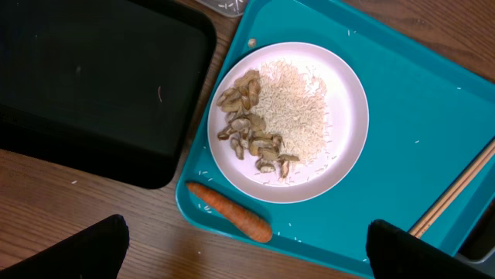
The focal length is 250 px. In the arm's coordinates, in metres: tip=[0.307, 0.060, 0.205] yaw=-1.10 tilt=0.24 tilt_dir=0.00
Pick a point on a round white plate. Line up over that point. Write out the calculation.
Round white plate: at (313, 177)
Going straight down, the gripper lands at: (227, 127)
Gap right in the picture ≈ 0.110 m
Gap up in the picture ≈ -0.067 m
Picture right, in the arm's axes = (cos(yaw), sin(yaw)) = (cos(-1.10), sin(-1.10)) = (0.454, -0.891)
Picture up, in the arm's axes = (-sin(yaw), cos(yaw)) = (0.891, 0.454)
Move = gap right · picture right + gap up · picture up = 0.110 · (0.454, -0.891) + (-0.067) · (0.891, 0.454) = (-0.010, -0.128) m
Target = tip + move = (0.307, 0.060) + (-0.010, -0.128) = (0.297, -0.068) m
Distance to move = √((-0.010)² + (-0.128)²) = 0.128 m
Already lined up (within 0.02 m)? 0.128 ≥ 0.02, so no
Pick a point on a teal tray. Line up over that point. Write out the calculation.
Teal tray: at (431, 100)
Going straight down, the gripper lands at: (227, 127)
Gap right in the picture ≈ 0.259 m
Gap up in the picture ≈ 0.033 m
Picture right, in the arm's axes = (cos(yaw), sin(yaw)) = (cos(-1.10), sin(-1.10)) = (0.454, -0.891)
Picture up, in the arm's axes = (-sin(yaw), cos(yaw)) = (0.891, 0.454)
Move = gap right · picture right + gap up · picture up = 0.259 · (0.454, -0.891) + 0.033 · (0.891, 0.454) = (0.147, -0.216) m
Target = tip + move = (0.307, 0.060) + (0.147, -0.216) = (0.454, -0.156) m
Distance to move = √(0.147² + (-0.216)²) = 0.261 m
Already lined up (within 0.02 m)? 0.261 ≥ 0.02, so no
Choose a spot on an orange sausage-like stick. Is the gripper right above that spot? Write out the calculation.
Orange sausage-like stick: at (253, 225)
Going straight down, the gripper lands at: (227, 127)
Gap right in the picture ≈ 0.030 m
Gap up in the picture ≈ -0.120 m
Picture right, in the arm's axes = (cos(yaw), sin(yaw)) = (cos(-1.10), sin(-1.10)) = (0.454, -0.891)
Picture up, in the arm's axes = (-sin(yaw), cos(yaw)) = (0.891, 0.454)
Move = gap right · picture right + gap up · picture up = 0.030 · (0.454, -0.891) + (-0.120) · (0.891, 0.454) = (-0.093, -0.081) m
Target = tip + move = (0.307, 0.060) + (-0.093, -0.081) = (0.214, -0.021) m
Distance to move = √((-0.093)² + (-0.081)²) = 0.123 m
Lined up (within 0.02 m)? 0.123 ≥ 0.02, so no
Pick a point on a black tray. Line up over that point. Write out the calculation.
Black tray: at (93, 53)
Going straight down, the gripper lands at: (227, 127)
Gap right in the picture ≈ -0.140 m
Gap up in the picture ≈ 0.080 m
Picture right, in the arm's axes = (cos(yaw), sin(yaw)) = (cos(-1.10), sin(-1.10)) = (0.454, -0.891)
Picture up, in the arm's axes = (-sin(yaw), cos(yaw)) = (0.891, 0.454)
Move = gap right · picture right + gap up · picture up = -0.140 · (0.454, -0.891) + 0.080 · (0.891, 0.454) = (0.008, 0.161) m
Target = tip + move = (0.307, 0.060) + (0.008, 0.161) = (0.315, 0.221) m
Distance to move = √(0.008² + 0.161²) = 0.161 m
Already lined up (within 0.02 m)? 0.161 ≥ 0.02, so no
